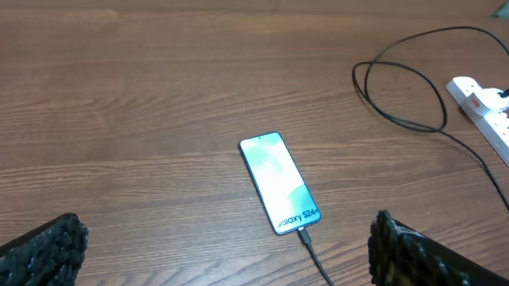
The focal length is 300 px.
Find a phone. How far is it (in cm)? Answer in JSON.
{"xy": [284, 194], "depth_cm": 45.7}
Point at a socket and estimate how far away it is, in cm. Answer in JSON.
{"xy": [496, 127], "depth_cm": 58.2}
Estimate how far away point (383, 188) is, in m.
0.50
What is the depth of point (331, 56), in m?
0.67
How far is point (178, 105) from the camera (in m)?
0.53
